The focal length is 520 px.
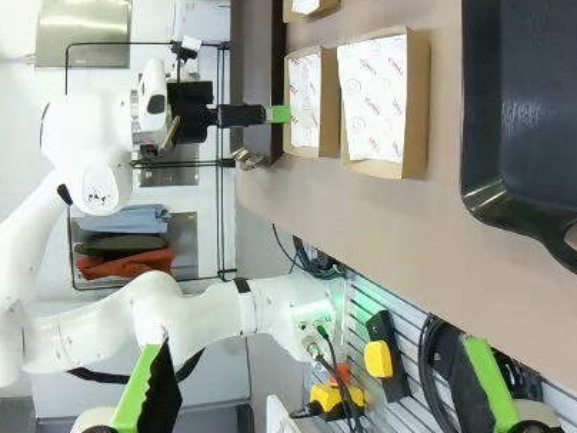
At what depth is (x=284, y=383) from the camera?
3442 millimetres

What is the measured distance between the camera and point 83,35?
11.747ft

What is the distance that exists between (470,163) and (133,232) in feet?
12.622

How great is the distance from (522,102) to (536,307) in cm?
15.2

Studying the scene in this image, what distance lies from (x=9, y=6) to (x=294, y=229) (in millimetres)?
3709

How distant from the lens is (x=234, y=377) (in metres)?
4.428

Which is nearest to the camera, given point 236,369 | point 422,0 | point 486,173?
point 486,173

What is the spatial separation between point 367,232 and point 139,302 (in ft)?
1.673

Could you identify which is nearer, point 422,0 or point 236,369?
point 422,0

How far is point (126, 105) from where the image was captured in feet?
2.117

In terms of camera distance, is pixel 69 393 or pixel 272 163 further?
pixel 69 393

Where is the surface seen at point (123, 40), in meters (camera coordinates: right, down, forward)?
(-1.272, -1.337, 3.684)

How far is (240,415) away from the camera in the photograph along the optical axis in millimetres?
4501

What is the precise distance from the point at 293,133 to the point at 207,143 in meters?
3.436

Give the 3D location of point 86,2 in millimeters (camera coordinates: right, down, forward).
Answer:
(-1562, -1630, 3540)

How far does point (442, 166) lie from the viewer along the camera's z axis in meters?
0.453

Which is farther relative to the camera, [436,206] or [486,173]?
[436,206]

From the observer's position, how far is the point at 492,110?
1.219 ft

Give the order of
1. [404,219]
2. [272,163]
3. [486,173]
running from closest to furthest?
[486,173] → [404,219] → [272,163]

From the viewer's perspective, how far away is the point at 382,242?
56.4 centimetres

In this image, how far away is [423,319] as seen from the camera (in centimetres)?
74.2

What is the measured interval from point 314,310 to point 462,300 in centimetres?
58.0

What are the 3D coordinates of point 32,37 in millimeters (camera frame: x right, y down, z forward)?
(-1967, -1348, 3467)
